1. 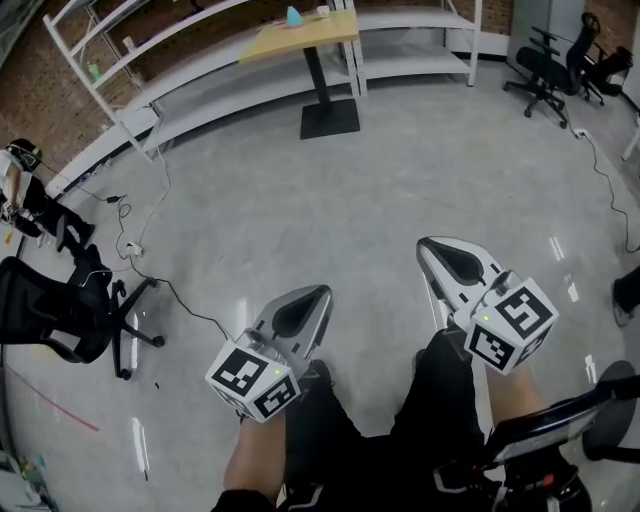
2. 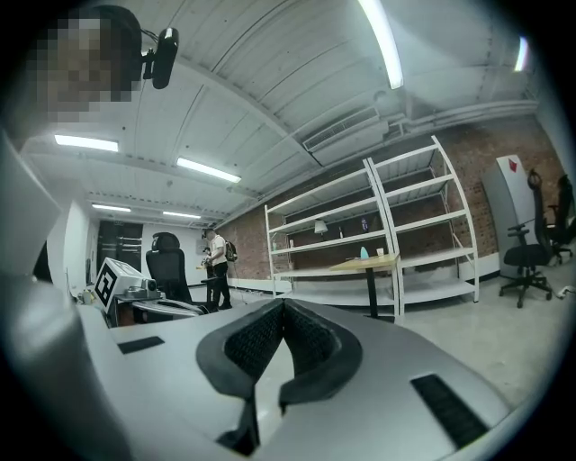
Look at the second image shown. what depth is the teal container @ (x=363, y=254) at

1.31 metres

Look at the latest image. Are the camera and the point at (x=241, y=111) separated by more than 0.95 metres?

yes

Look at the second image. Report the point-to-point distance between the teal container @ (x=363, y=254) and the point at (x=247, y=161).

2.56 metres

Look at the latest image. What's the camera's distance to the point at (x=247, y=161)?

2.50 metres

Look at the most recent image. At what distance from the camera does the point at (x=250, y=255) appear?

3.86 metres

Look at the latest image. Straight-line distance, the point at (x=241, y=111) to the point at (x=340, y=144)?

1.58 metres

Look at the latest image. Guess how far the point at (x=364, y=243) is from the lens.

2.01 metres

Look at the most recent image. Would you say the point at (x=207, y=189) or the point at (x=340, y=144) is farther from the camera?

the point at (x=207, y=189)

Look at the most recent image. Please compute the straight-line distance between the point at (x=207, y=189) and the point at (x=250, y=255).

2.15 metres

